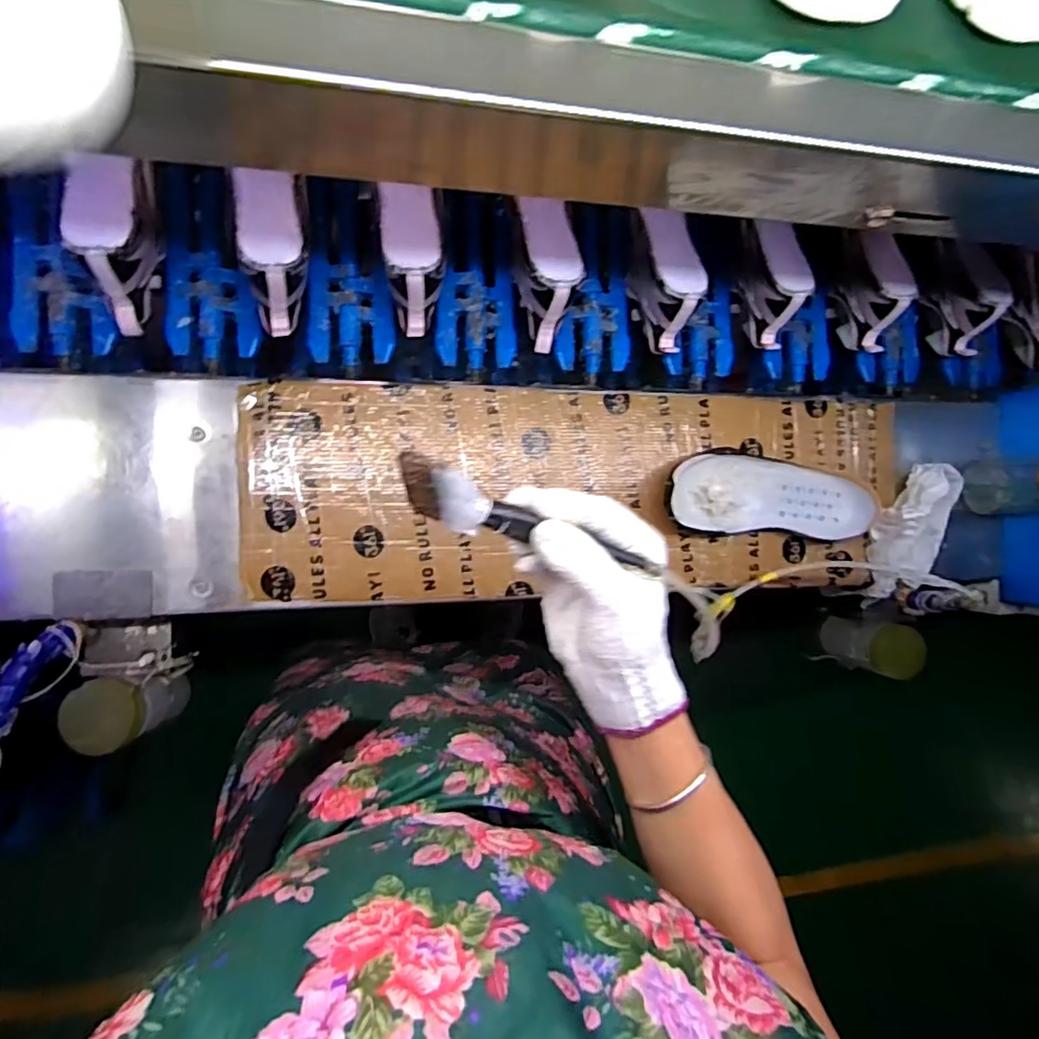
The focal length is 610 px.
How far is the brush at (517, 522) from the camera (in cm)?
34.0
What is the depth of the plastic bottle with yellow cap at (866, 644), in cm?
85.6
